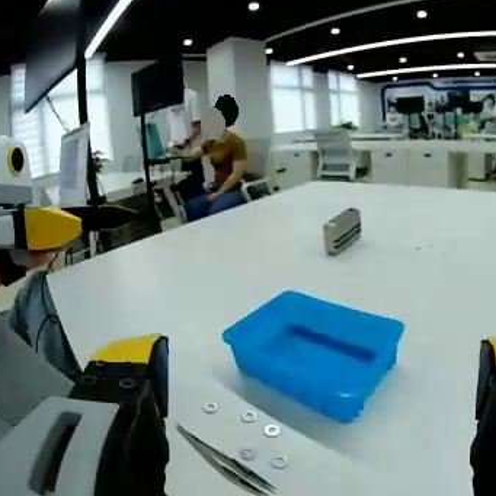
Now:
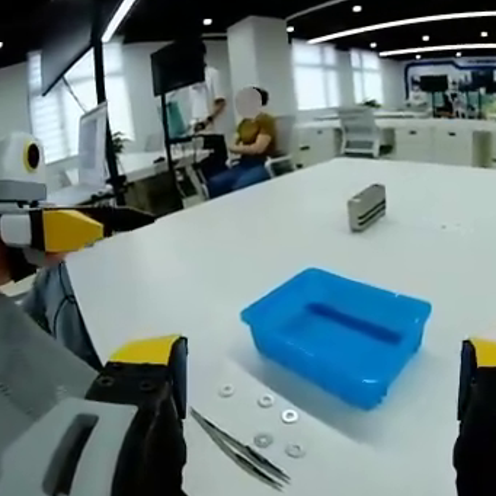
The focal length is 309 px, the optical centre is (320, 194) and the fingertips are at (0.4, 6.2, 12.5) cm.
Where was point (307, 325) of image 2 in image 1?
[286, 344]
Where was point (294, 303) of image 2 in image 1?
[273, 324]
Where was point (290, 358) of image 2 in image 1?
[270, 376]
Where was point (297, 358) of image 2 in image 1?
[277, 376]
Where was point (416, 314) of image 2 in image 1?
[390, 334]
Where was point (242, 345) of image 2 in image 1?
[224, 364]
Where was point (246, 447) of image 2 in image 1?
[232, 460]
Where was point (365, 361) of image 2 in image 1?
[342, 378]
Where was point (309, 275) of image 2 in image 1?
[286, 298]
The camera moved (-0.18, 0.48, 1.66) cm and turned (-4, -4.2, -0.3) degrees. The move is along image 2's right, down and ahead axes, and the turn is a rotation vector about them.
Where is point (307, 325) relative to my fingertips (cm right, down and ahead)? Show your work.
Match in image 1: (286, 344)
Lens distortion: too large to triangulate
Depth by eye ≈ 34.6 cm
Right of the camera ≈ -1.6 cm
Down from the camera ≈ 15.7 cm
Offset = (right, down, depth) − fingertips = (-1.6, 15.7, 34.6) − (0.4, 6.2, 12.5) = (-2.0, 9.5, 22.1) cm
Between the fingers? no
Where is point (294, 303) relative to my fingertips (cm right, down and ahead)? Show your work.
Match in image 1: (273, 324)
Lens distortion: too large to triangulate
Depth by eye ≈ 36.0 cm
Right of the camera ≈ -3.2 cm
Down from the camera ≈ 13.3 cm
Offset = (right, down, depth) − fingertips = (-3.2, 13.3, 36.0) − (0.4, 6.2, 12.5) = (-3.6, 7.1, 23.5) cm
Between the fingers? no
